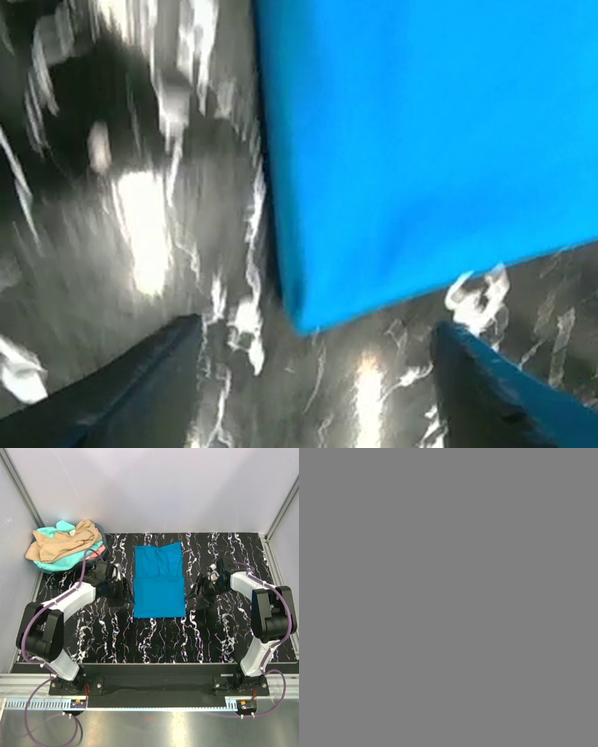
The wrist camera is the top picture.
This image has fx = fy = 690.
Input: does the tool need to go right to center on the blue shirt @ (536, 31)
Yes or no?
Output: yes
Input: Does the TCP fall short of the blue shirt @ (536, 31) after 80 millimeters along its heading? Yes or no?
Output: yes
